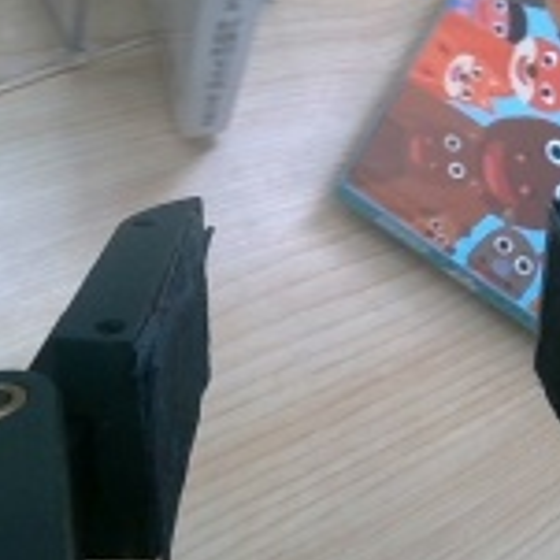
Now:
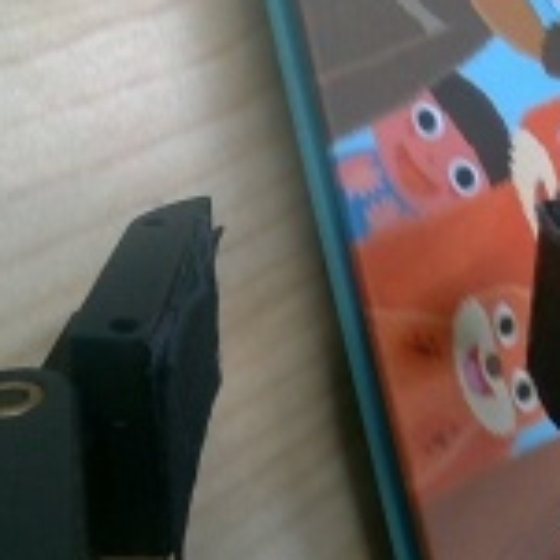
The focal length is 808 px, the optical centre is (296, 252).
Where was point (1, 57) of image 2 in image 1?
[320, 242]
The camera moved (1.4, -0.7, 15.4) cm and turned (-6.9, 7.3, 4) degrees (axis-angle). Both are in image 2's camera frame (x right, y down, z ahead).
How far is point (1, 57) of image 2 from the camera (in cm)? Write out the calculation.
Same point in image 1: (320, 242)
Lens distortion: small
With the camera's turn undone = (320, 242) rotated by (6.9, -7.3, -4) degrees = (212, 146)
Shift in x = 212 - 1 = 211 px
Pixels from centre = 212 - 296 = -84 px
Depth = (focal length * move right - pixels from centre * move ahead) / shift = (808 * 1.4 - (-84) * 15.4) / 211 = (1131.2 - (-1293.6)) / 211 = 2424.8 / 211 = 11.5 cm
